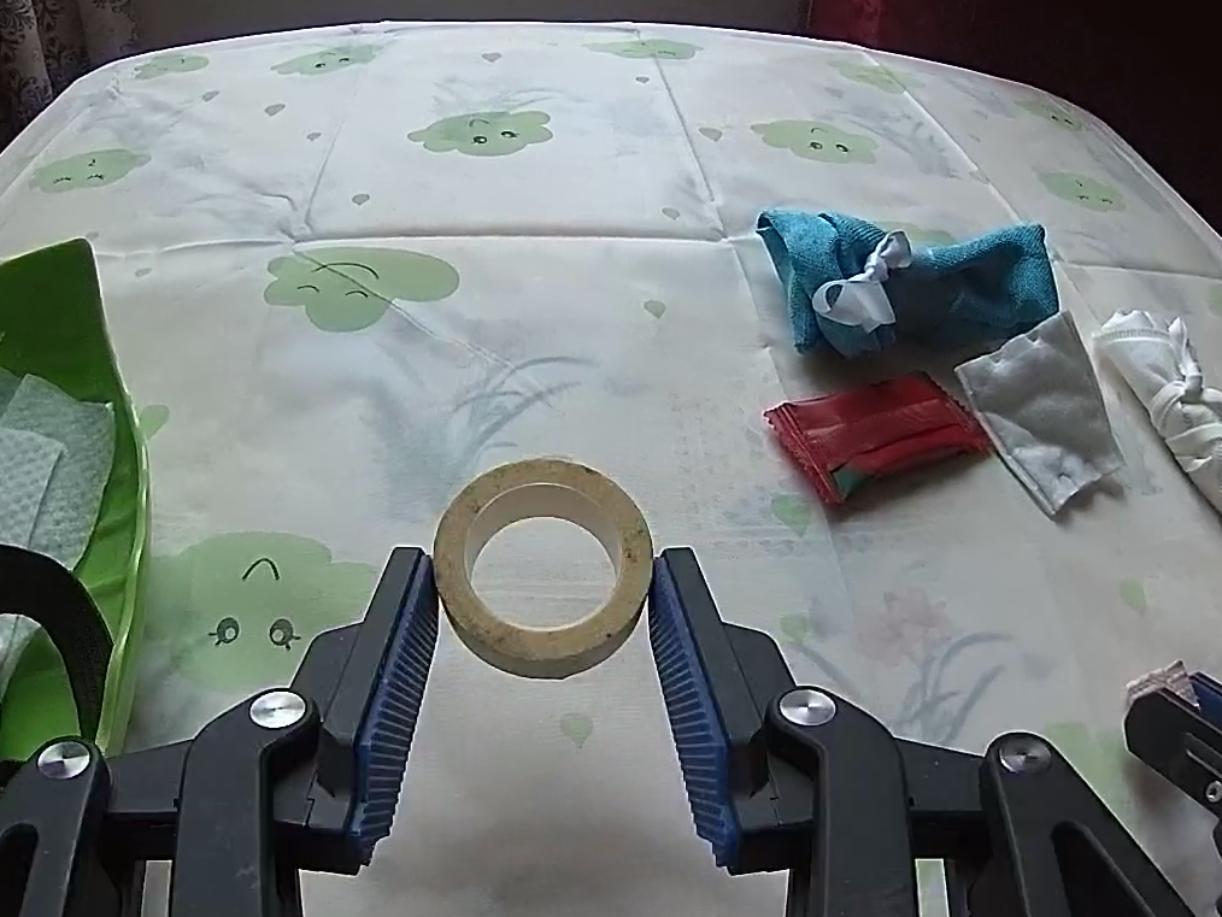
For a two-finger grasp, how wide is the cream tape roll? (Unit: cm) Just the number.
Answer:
3.5
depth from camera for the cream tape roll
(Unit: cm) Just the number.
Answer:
12.7
